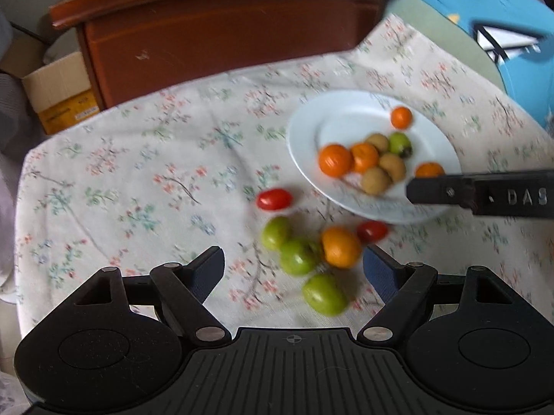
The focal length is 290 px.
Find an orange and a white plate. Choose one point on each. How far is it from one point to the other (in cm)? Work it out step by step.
Orange: pixel (342, 246), depth ≈ 20.8 cm
White plate: pixel (342, 116), depth ≈ 34.5 cm
Difference across the image ≈ 13.1 cm
Depth difference = 34.5 - 20.8 = 13.7 cm
Total distance = sqrt(difference across the image^2 + depth difference^2) = sqrt(13.1^2 + 13.7^2) = 19.0 cm
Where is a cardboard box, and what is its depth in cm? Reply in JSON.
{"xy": [59, 90], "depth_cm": 33.0}
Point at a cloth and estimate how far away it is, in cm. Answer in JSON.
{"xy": [161, 178], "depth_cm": 26.2}
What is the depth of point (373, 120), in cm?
35.1
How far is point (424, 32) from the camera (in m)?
0.378
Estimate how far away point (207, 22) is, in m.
0.296
